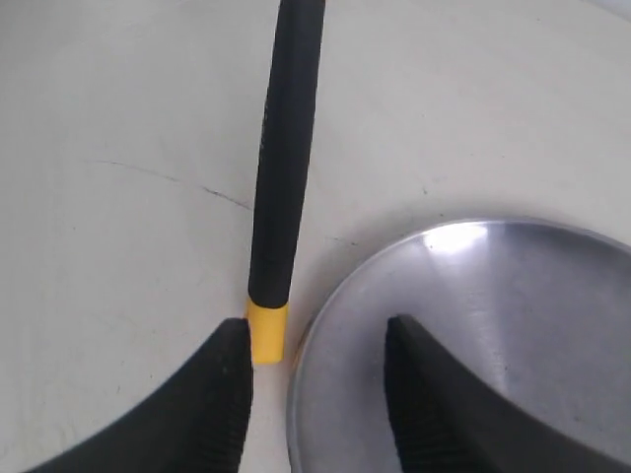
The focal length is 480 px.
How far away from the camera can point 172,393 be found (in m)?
0.082

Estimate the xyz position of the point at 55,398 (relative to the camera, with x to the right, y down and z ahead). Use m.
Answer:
(-0.152, 0.105, 0.288)

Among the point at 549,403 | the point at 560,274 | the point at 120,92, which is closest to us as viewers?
the point at 549,403

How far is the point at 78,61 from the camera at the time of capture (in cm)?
55.1

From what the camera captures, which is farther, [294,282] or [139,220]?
[139,220]

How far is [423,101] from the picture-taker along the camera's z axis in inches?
15.05

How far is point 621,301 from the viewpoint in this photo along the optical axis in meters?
0.248

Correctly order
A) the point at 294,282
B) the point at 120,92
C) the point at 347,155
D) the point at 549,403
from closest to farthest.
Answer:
the point at 549,403 → the point at 294,282 → the point at 347,155 → the point at 120,92

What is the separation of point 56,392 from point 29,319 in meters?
0.066

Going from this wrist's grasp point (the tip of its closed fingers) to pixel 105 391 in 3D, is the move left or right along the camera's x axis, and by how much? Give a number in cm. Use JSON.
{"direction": "left", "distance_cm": 12.2}

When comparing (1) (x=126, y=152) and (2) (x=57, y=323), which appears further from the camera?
(1) (x=126, y=152)

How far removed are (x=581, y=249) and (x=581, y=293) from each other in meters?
0.024

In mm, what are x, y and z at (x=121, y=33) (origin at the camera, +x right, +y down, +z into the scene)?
(-225, -218, 573)

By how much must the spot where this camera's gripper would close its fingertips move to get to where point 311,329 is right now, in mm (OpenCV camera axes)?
(-3, 26, 144)

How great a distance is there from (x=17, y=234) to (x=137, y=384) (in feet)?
0.627

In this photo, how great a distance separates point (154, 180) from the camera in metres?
0.392

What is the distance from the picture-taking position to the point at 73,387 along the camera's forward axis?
28.9cm

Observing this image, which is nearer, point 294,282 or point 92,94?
point 294,282

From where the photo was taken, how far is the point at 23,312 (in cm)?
33.5

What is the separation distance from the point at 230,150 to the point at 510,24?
0.866ft

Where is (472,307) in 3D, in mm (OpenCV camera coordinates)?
(84, 47, 258)

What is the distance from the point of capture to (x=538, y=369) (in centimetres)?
23.8

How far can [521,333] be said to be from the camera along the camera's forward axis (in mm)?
249

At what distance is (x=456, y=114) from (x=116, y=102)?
0.322 m

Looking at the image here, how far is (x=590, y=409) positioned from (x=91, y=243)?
0.330 metres

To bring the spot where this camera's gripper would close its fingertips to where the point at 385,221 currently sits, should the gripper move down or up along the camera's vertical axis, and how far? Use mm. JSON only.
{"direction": "up", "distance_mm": 32}

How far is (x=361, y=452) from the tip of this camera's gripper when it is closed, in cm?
13.0
